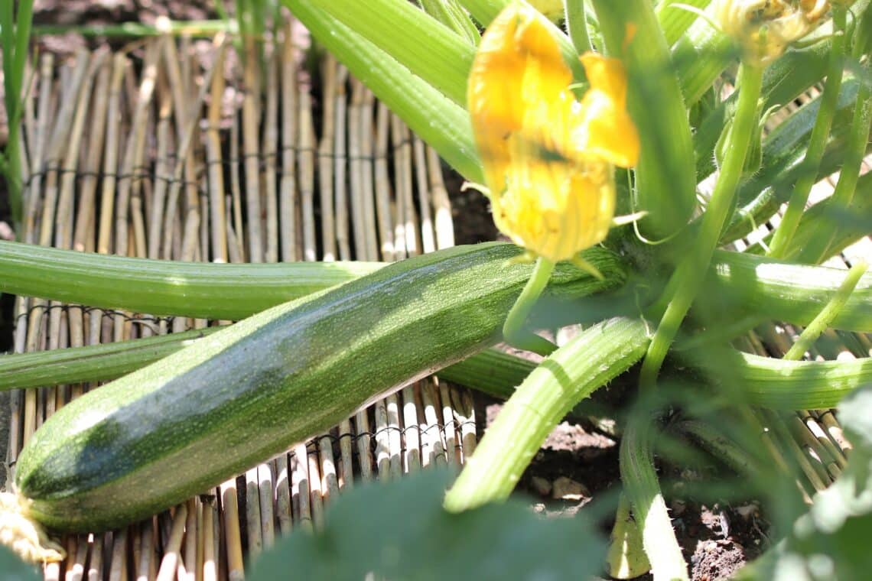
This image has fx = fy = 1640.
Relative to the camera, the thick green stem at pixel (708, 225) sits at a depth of 26.1 inches.
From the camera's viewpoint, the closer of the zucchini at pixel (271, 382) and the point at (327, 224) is the zucchini at pixel (271, 382).
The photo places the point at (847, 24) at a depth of 27.4 inches.
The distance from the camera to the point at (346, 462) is 30.0 inches.
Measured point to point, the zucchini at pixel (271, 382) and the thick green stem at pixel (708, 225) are 7.5 inches apart.
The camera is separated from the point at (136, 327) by 32.5 inches.
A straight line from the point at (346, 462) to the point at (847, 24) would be 11.7 inches long.
